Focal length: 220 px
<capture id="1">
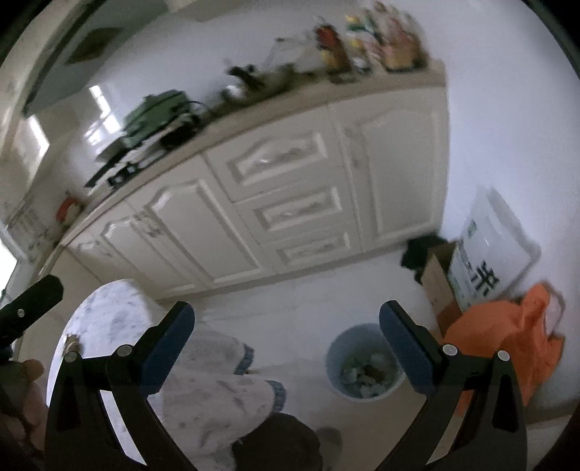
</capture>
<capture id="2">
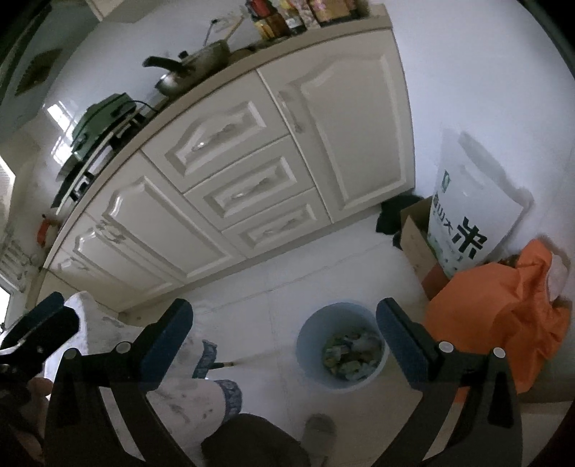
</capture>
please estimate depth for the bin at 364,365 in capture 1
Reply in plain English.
I'd estimate 67 cm.
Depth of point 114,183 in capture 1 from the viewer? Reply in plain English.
Maybe 87 cm.
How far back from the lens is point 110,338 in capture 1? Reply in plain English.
It's 28 cm away.
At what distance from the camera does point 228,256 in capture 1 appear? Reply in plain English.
Roughly 97 cm from the viewpoint.
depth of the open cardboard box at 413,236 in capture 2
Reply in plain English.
It's roughly 64 cm from the lens.
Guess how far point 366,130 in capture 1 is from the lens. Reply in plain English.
Maybe 59 cm.
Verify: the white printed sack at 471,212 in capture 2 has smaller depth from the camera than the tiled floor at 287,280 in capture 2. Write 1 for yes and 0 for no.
1
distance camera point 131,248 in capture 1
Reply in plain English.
I'd say 92 cm.
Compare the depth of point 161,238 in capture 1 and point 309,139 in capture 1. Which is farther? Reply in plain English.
Point 161,238 in capture 1.
